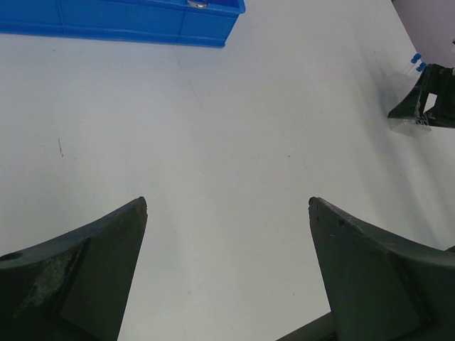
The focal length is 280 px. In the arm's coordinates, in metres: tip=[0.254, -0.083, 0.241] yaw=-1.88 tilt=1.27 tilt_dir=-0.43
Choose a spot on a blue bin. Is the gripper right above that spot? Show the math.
Blue bin: pixel (197, 23)
Spot straight below the gripper: (165, 248)
Gap right in the picture ≈ 0.015 m
Gap up in the picture ≈ 0.330 m
Picture right, in the arm's axes = (cos(yaw), sin(yaw)) = (cos(-1.88), sin(-1.88)) = (-0.304, -0.953)
Picture up, in the arm's axes = (-sin(yaw), cos(yaw)) = (0.953, -0.304)
Move = gap right × picture right + gap up × picture up = 0.015 × (-0.304, -0.953) + 0.330 × (0.953, -0.304) = (0.310, -0.115) m
Target = tip + move = (0.254, -0.083) + (0.310, -0.115) = (0.564, -0.198) m
Length of the move = √(0.310² + (-0.115)²) = 0.331 m
Lined up (within 0.02 m)? 0.331 ≥ 0.02, so no
